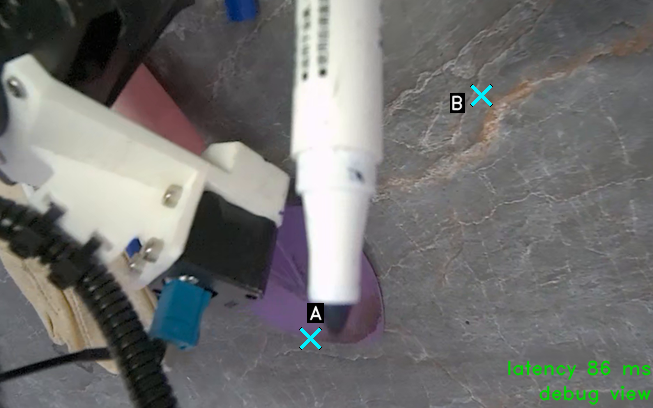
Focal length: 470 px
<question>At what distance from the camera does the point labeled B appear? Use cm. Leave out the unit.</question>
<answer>20</answer>
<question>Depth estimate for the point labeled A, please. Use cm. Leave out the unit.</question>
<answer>31</answer>
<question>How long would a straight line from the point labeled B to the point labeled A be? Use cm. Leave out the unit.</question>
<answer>18</answer>
